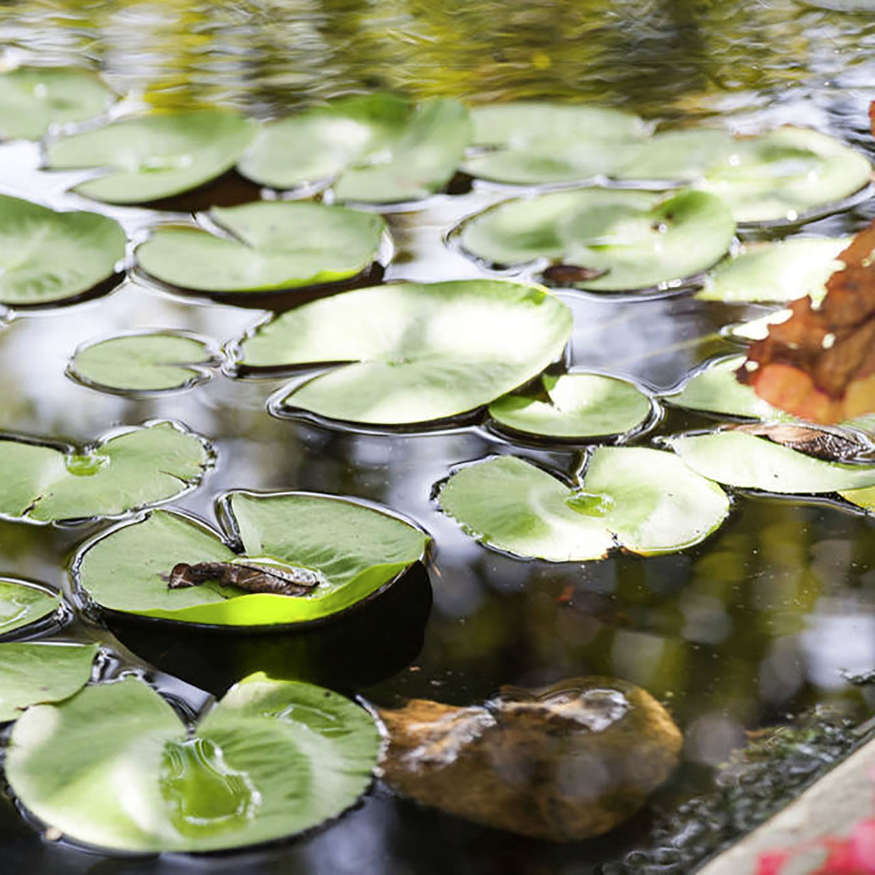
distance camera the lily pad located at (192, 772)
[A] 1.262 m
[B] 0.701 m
B
